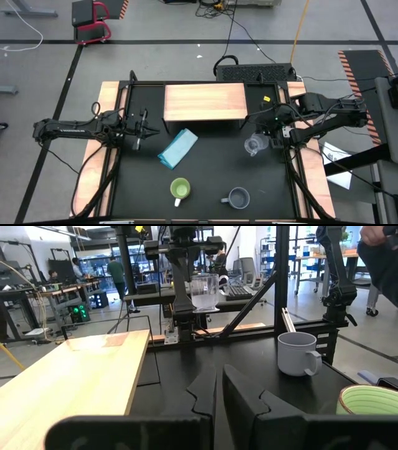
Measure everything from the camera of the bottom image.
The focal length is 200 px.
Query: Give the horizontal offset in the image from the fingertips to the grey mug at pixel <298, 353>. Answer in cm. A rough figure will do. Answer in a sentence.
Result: The left/right gap between the gripper fingers and the grey mug at pixel <298, 353> measures 21 cm right.
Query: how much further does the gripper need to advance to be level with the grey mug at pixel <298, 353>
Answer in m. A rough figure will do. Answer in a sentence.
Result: The forward offset of the grey mug at pixel <298, 353> from the gripper's fingertips along the gripper's pointing direction is 0.33 m.
